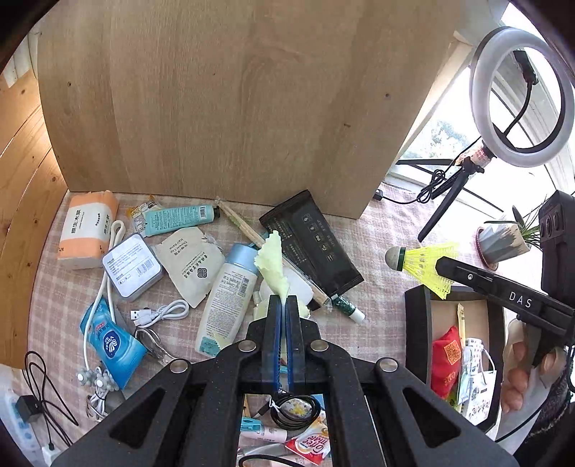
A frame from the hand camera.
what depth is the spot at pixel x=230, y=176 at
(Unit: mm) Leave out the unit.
281
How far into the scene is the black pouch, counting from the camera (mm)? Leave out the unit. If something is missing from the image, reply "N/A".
278
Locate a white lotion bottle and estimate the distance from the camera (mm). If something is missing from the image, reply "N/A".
x=228, y=300, 234 mm
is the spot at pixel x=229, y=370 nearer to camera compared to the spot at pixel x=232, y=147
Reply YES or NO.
YES
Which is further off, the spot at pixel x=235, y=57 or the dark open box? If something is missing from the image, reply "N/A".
dark open box
